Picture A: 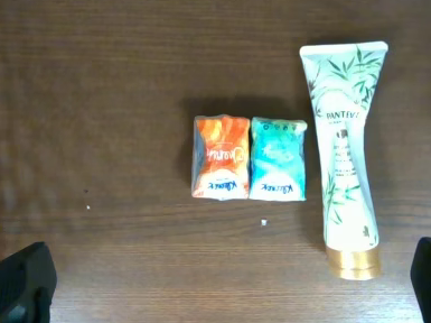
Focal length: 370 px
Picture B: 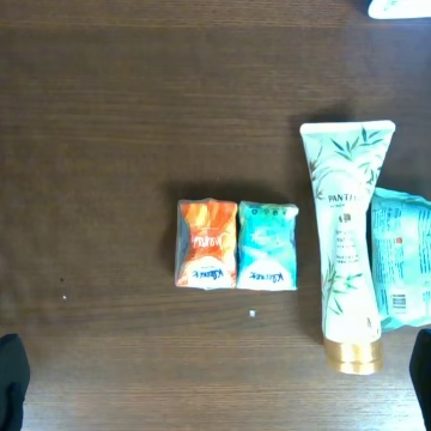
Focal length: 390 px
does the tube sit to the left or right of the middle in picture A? right
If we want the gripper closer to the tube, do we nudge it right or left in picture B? right
